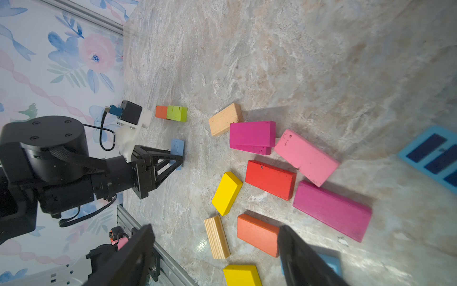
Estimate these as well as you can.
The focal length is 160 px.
[INFO] nearer of the tan block at (x=230, y=115) and the red block at (x=272, y=179): red block
[INFO] grip width for the red block at (x=272, y=179) (centimeters): 3.1
[INFO] spatial distance the orange block at (x=257, y=232) to the tan block at (x=230, y=115) (centimeters): 15.8
[INFO] line length the light blue block at (x=176, y=143) to the red block at (x=272, y=179) (centimeters): 22.6
[INFO] depth of the orange block at (x=257, y=232) (centimeters): 21.4
[INFO] longest side of the red block at (x=272, y=179) (centimeters): 6.2
[INFO] the light blue block at (x=176, y=143) camera depth (centimeters): 35.5
